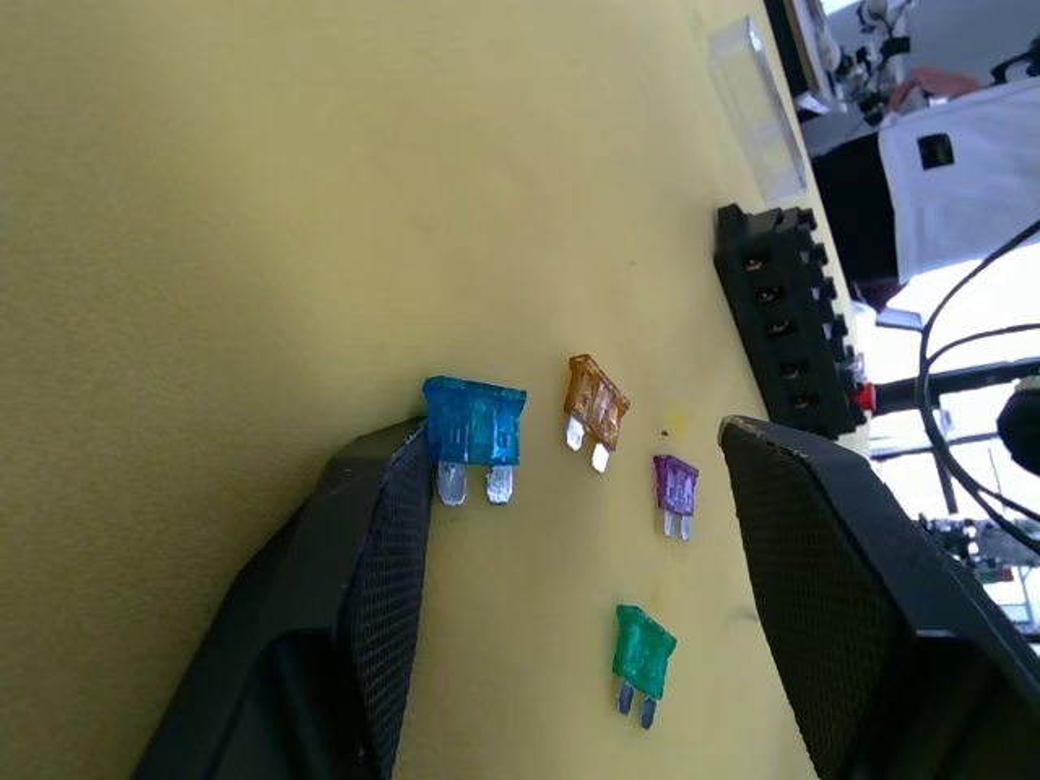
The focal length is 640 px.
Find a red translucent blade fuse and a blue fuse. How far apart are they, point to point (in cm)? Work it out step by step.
Red translucent blade fuse: at (593, 405), depth ≈ 13.3 cm
Blue fuse: at (475, 415), depth ≈ 9.3 cm
Difference across the image ≈ 2.2 cm
Depth difference = 13.3 - 9.3 = 4.0 cm
Distance = √(difference across the image² + depth difference²) = √(2.2² + 4.0²) = 4.6 cm
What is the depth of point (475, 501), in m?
0.103
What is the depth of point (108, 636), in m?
0.061
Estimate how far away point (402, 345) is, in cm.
9.9
